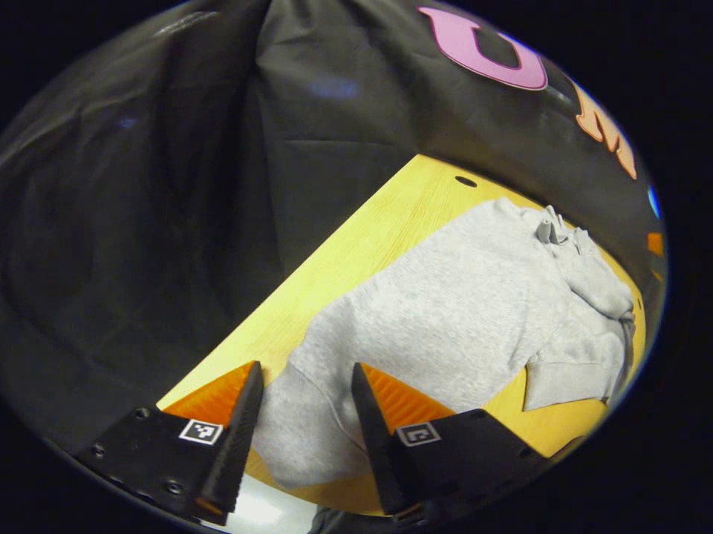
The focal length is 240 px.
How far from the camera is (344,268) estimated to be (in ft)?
0.714

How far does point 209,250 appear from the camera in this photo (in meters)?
0.437

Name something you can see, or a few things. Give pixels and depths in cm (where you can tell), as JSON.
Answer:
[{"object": "grey garment", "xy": [451, 311], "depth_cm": 18.2}, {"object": "sleeve", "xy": [566, 374]}]

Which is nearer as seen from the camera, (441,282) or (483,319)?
(483,319)

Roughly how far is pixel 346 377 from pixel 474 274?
0.165 meters

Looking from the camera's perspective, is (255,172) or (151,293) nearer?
(151,293)

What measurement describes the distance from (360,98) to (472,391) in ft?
2.037

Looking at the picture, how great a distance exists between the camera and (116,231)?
196 millimetres

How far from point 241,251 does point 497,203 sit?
1.949 feet

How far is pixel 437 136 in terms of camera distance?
1.640 ft

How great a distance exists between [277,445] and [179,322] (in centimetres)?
45.0

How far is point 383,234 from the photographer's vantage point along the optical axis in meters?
0.270

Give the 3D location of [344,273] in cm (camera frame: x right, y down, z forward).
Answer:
(-1.0, 0.6, 21.2)

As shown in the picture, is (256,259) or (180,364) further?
(256,259)

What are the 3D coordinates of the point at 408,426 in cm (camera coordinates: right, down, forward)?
(2.3, 6.5, 6.7)

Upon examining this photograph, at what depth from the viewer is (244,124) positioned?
0.396 metres

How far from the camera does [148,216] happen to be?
247 millimetres

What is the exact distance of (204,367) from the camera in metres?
0.122
